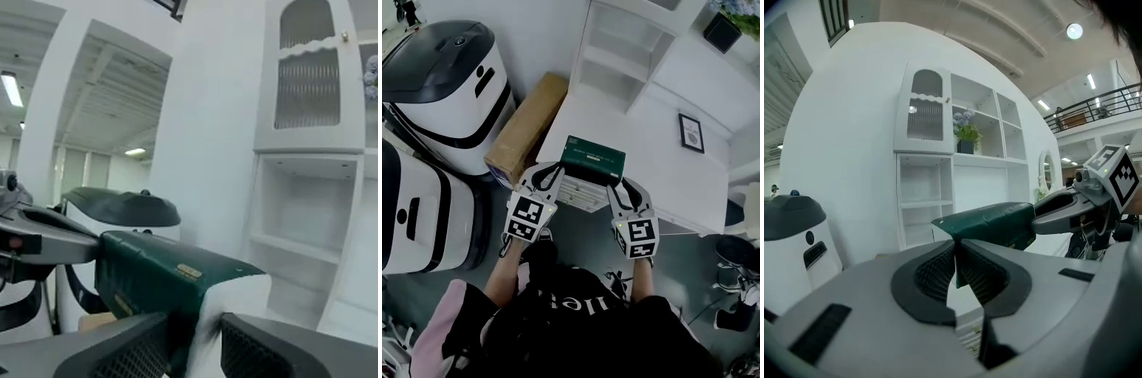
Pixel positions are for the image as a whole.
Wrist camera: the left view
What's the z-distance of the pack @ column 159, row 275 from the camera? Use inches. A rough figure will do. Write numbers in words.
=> Four inches
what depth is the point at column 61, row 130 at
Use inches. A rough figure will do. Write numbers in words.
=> One hundred sixty-eight inches
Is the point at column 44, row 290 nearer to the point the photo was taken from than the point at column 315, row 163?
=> No
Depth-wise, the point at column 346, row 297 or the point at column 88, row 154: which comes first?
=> The point at column 346, row 297
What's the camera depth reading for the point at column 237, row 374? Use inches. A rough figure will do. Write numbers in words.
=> Three inches
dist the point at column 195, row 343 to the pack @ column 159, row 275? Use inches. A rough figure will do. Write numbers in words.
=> Two inches
